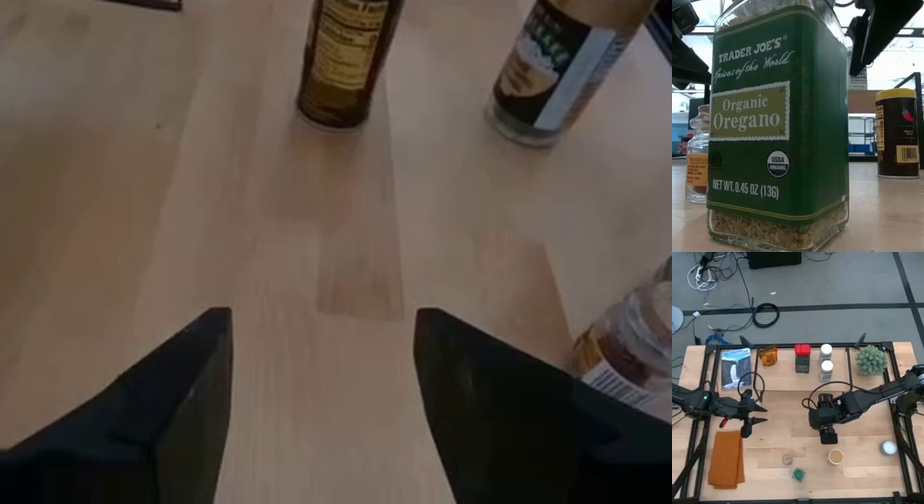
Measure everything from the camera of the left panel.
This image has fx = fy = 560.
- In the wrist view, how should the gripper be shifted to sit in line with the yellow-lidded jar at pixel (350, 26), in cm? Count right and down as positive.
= (3.0, -5.9)
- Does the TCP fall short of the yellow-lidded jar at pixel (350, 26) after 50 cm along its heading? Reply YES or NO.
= NO
